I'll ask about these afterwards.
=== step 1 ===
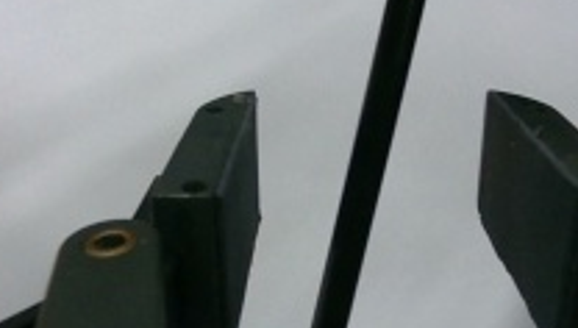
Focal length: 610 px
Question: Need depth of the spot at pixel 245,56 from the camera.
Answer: 13.6 inches.

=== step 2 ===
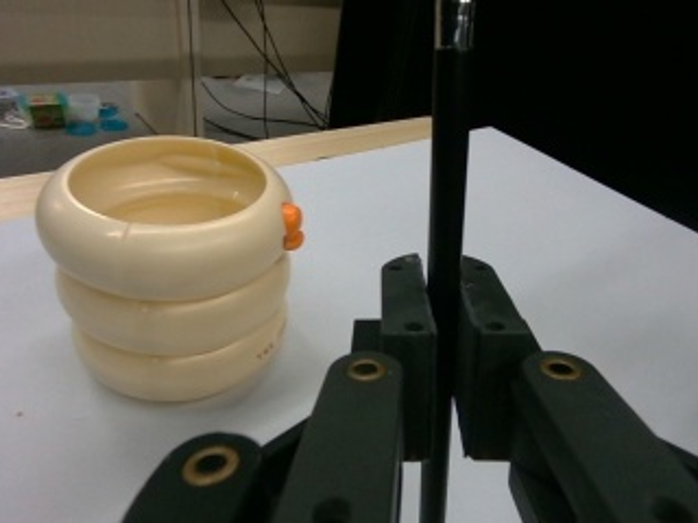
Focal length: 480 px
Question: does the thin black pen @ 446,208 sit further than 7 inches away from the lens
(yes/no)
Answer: No.

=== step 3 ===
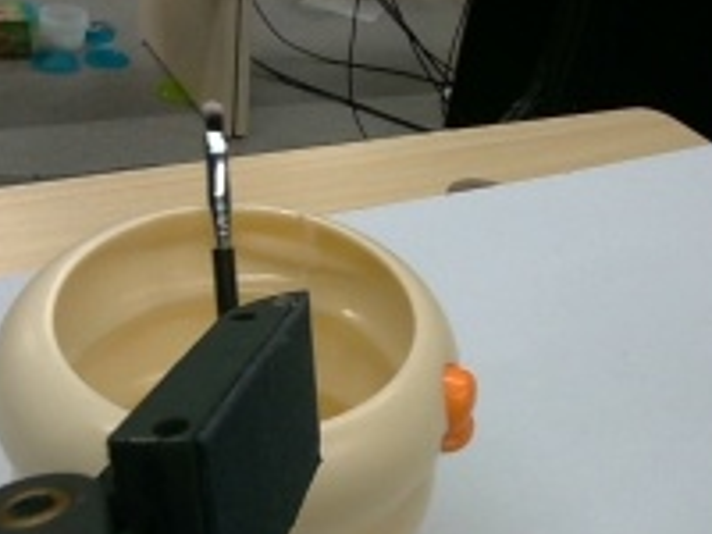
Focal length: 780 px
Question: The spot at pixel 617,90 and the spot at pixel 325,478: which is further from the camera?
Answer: The spot at pixel 617,90.

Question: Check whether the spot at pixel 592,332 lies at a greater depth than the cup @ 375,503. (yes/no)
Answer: Yes.

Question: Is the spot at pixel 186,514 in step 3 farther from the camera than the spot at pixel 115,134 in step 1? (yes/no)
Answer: No.

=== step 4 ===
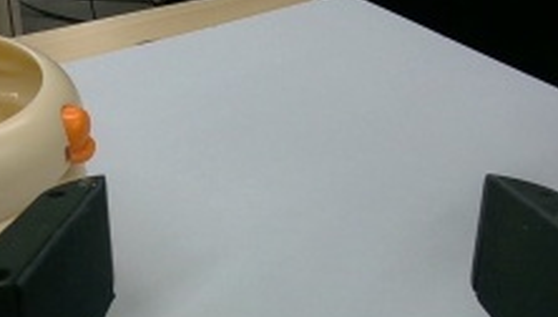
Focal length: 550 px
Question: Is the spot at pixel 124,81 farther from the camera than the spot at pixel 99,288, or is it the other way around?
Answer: The spot at pixel 124,81.

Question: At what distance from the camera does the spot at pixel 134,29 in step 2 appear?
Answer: 54.8 inches.

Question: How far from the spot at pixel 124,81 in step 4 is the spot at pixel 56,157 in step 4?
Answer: 8.6 inches.

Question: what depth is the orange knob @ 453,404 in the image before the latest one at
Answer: 6.9 inches.

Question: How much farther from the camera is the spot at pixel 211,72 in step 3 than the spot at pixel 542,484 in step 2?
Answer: 65.6 inches.

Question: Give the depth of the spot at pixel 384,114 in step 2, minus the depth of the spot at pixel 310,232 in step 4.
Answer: 45.0 inches.

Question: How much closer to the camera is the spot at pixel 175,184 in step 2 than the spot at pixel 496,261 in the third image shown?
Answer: 5.0 inches.

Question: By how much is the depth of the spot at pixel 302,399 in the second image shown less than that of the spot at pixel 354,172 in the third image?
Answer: 9.0 inches.

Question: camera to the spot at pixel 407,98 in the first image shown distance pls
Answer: 13.1 inches.

